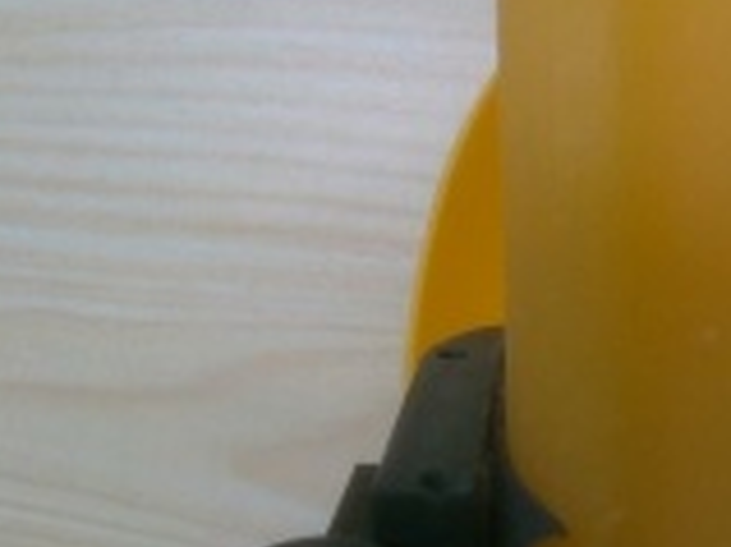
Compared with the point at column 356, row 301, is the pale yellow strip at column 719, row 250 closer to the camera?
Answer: Yep.
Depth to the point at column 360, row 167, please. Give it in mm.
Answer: 214 mm.
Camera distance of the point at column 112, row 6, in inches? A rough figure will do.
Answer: 9 in.
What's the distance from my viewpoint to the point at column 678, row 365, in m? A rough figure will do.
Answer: 0.07 m.
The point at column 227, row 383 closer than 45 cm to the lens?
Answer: Yep.
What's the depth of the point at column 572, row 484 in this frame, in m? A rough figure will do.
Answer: 0.08 m.
